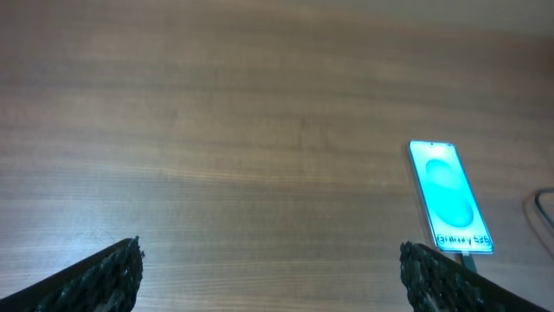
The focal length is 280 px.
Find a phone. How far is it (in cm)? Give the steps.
Pixel: (456, 222)
Endpoints: (423, 141), (468, 252)
Size in pixels = √((468 − 423)² + (252 − 141)²) = 120 px
Real size ≈ 14.8 cm
Depth = focal length × real size ÷ size in pixels = 280 × 14.8 ÷ 120 = 34.5 cm
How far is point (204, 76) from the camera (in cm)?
40.7
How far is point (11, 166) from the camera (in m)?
0.300
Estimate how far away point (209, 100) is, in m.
0.384
